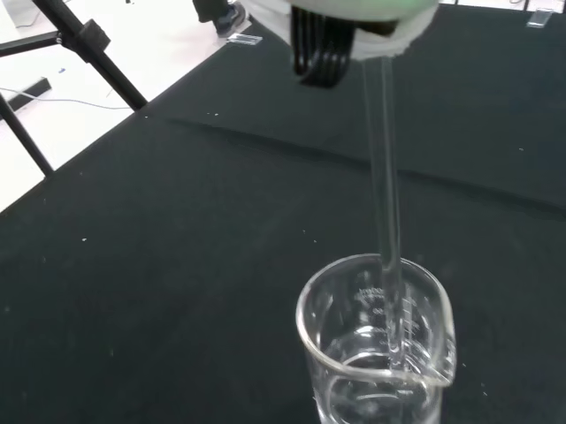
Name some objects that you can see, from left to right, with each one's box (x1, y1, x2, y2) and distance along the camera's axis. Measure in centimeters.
- black tripod: [0, 0, 147, 176]; 57.7 cm
- dark shoe: [214, 2, 246, 37]; 254.6 cm
- clear glass beaker: [296, 254, 456, 424]; 28.4 cm

